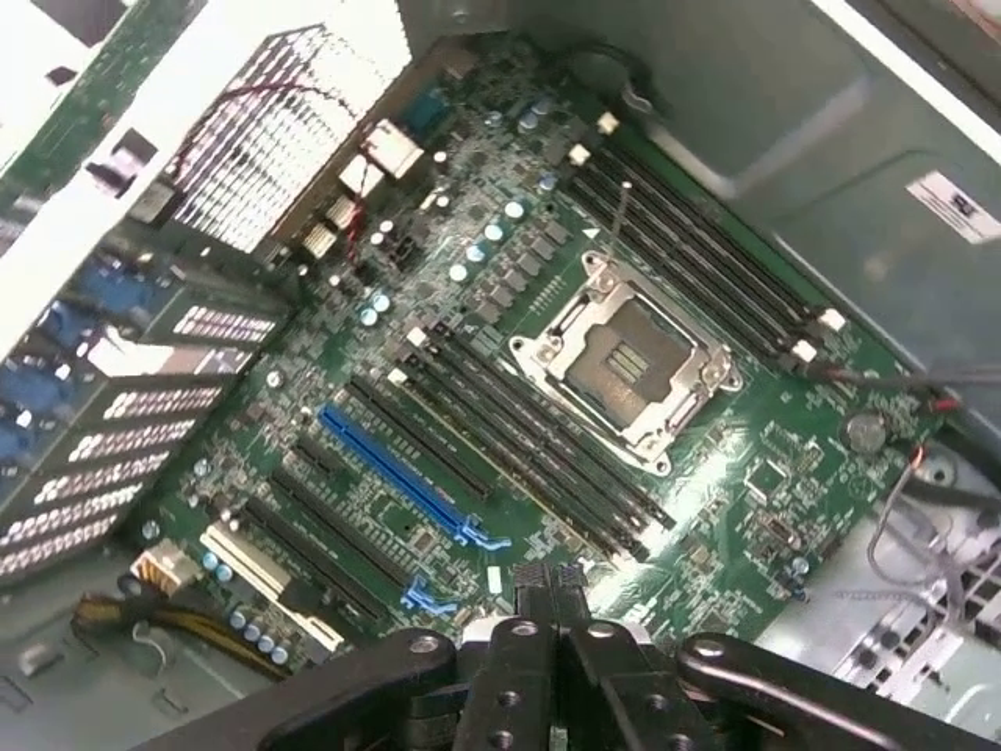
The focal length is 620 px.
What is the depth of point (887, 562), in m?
0.328
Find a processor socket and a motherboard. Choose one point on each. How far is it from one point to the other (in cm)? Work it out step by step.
Processor socket: pixel (623, 359), depth: about 31.0 cm
Motherboard: pixel (551, 355), depth: about 30.6 cm
Offset across the image: about 3.7 cm
Depth offset = 31.0 - 30.6 = 0.4 cm
Straight-line distance = sqrt(offset across the image^2 + depth offset^2) = sqrt(3.7^2 + 0.4^2) = 3.7 cm
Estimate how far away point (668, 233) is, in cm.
30.9
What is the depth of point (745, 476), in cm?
31.3
